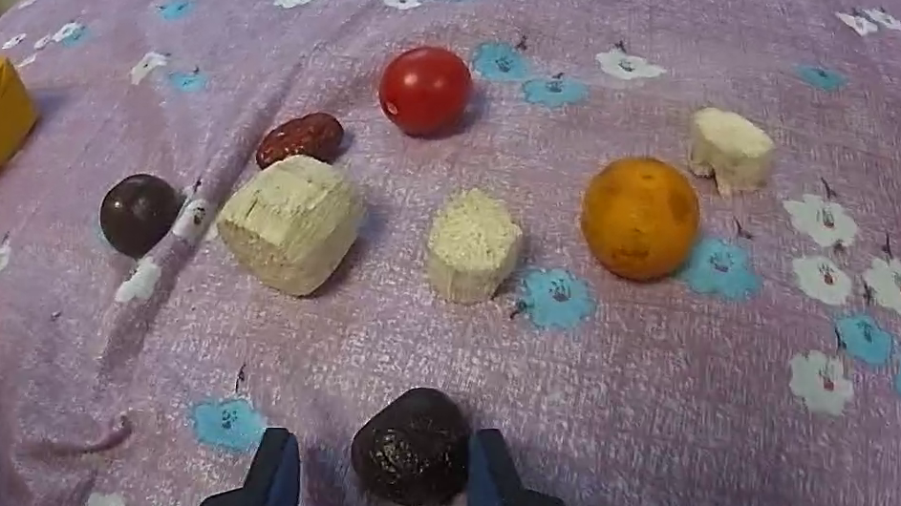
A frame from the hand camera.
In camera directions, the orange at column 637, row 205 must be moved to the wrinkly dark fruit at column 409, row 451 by 5.7 centimeters left, 5.3 centimeters down and 1.5 centimeters back.
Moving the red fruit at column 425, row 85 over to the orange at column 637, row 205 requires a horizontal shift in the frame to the right.
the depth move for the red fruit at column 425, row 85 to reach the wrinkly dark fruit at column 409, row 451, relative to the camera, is closer
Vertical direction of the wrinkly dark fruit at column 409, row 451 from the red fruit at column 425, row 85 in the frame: down
